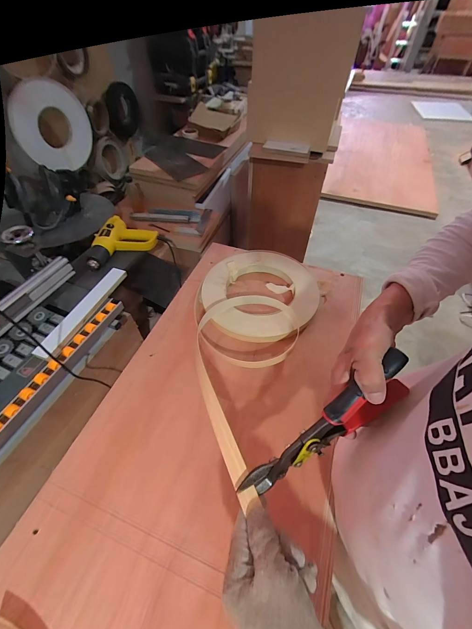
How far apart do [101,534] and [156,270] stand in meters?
1.007

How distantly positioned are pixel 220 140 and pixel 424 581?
6.385ft

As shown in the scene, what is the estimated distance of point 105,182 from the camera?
1.475 m

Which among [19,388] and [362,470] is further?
[19,388]

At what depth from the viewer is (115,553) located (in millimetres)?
344

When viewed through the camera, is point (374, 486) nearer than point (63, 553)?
Yes

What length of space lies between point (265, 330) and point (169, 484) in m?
0.303

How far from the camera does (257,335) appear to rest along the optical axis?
0.529 m

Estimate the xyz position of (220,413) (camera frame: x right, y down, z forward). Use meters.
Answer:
(-0.021, 0.134, 0.361)

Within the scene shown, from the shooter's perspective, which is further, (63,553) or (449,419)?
(63,553)

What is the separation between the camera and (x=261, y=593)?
225 mm

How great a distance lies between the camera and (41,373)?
0.722 meters

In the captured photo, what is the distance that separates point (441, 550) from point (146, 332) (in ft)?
4.142

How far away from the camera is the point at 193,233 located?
1281 millimetres

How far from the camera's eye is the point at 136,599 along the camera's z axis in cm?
31.9

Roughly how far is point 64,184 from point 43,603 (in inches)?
48.91

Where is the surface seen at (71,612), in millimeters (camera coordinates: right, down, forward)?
(-190, 343, 314)

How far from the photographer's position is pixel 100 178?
1.455 metres

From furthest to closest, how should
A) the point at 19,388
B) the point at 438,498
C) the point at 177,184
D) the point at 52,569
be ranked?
the point at 177,184 > the point at 19,388 > the point at 52,569 > the point at 438,498

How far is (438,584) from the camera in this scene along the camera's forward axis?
211 millimetres

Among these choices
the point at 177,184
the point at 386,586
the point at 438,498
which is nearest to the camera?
the point at 438,498

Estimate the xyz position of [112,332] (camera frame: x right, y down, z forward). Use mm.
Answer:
(-421, 58, 904)

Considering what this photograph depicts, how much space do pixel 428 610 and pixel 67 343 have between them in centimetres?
85.6
